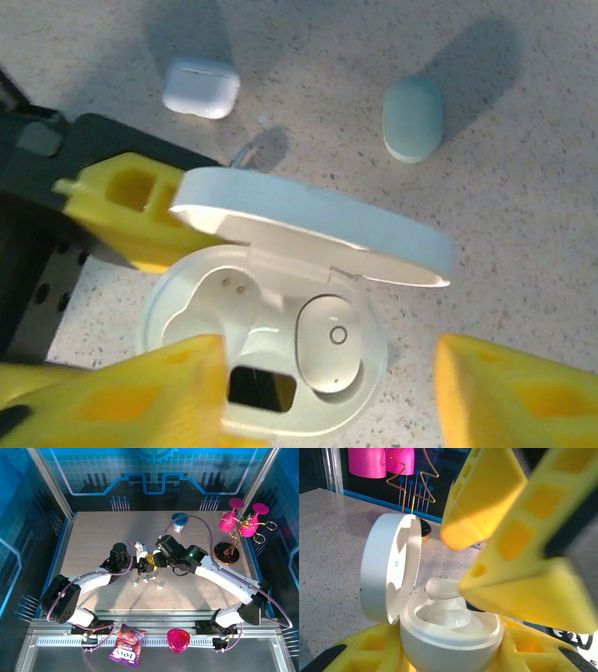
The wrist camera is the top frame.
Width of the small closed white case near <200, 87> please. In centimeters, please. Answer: 5.7
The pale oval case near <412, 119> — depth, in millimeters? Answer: 307
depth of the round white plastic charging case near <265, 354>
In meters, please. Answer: 0.102
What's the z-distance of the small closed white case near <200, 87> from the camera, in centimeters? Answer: 34.2
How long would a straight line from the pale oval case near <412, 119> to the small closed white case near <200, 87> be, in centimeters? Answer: 16.0
